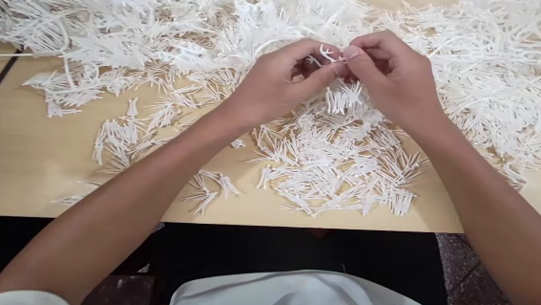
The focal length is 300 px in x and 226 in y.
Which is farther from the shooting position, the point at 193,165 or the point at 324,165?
the point at 324,165

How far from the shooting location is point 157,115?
34.4 centimetres

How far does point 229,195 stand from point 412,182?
0.190m

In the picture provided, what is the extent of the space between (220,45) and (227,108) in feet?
0.406

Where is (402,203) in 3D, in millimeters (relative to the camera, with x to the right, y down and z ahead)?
(136, 67, 319)

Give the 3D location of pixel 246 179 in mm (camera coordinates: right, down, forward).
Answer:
(-23, 34, 332)

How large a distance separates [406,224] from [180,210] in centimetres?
22.7

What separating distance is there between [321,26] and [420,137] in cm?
16.5

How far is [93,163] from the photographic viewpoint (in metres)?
0.345

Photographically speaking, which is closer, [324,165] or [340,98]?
[340,98]

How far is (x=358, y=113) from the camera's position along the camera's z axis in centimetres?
29.7

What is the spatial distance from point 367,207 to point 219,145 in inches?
6.66

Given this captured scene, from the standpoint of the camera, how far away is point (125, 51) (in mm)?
318

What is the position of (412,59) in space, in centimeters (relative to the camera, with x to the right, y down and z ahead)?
(11.7, -10.0, 22.4)

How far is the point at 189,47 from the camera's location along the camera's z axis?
326 millimetres

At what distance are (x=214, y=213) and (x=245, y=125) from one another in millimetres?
129

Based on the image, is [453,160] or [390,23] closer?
[453,160]

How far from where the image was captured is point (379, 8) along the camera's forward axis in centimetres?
35.0

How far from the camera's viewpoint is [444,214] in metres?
0.316

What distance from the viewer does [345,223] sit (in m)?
0.319

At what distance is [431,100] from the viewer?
0.242 m
